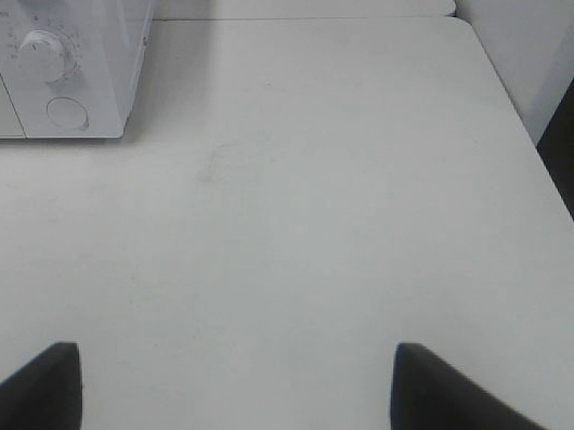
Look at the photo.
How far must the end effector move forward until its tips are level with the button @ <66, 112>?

roughly 40.3 centimetres

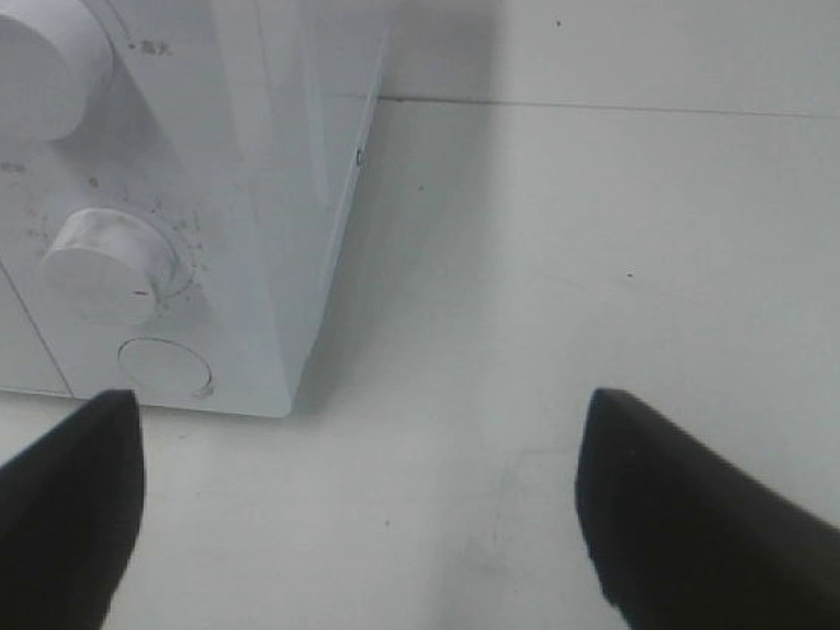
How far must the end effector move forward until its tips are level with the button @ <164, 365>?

roughly 15.4 centimetres

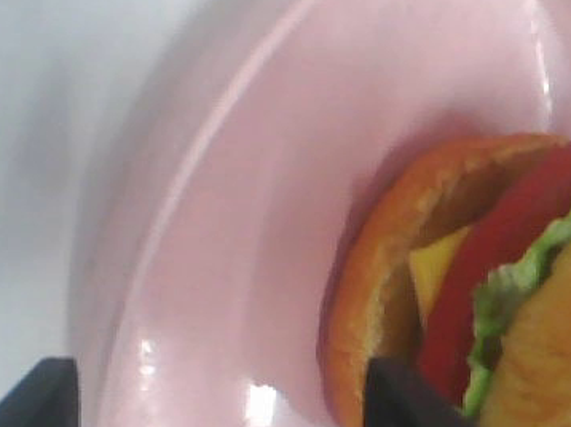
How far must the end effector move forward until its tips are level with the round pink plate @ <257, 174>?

roughly 6.9 centimetres

